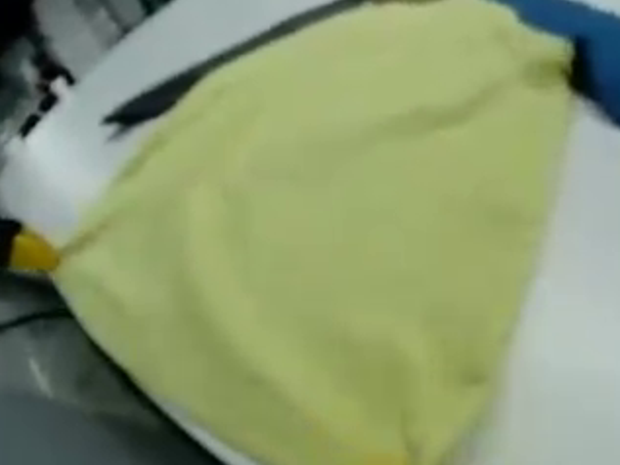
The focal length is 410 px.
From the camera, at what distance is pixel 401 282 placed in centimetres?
15.7

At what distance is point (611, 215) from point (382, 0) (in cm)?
34.6

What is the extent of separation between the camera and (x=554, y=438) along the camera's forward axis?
3.78 inches

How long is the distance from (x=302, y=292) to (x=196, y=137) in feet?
0.705

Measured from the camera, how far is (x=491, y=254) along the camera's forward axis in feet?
0.478

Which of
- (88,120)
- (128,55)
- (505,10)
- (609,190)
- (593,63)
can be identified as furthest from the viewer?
(128,55)

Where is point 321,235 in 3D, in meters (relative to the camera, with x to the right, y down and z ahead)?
(0.006, 0.001, 0.195)

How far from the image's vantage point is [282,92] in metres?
0.317

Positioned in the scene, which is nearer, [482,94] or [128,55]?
[482,94]

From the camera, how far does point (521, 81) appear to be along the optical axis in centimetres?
20.5

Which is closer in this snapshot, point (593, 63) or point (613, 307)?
point (613, 307)

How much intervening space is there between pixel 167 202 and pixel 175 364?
0.459 ft

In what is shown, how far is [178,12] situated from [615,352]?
140.7cm

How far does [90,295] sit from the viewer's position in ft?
0.891

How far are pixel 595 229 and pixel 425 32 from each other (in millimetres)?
226

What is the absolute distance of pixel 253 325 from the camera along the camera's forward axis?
172mm

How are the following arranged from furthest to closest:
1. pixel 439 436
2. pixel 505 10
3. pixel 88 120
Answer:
pixel 88 120
pixel 505 10
pixel 439 436

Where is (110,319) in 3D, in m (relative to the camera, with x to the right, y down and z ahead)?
(-0.133, 0.051, 0.242)

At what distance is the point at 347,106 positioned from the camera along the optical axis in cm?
25.9

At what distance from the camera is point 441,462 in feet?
0.340

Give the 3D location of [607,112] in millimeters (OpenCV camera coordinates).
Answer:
(148, -69, 166)

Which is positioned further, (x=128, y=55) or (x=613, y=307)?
(x=128, y=55)

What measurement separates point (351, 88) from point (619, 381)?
24.1cm
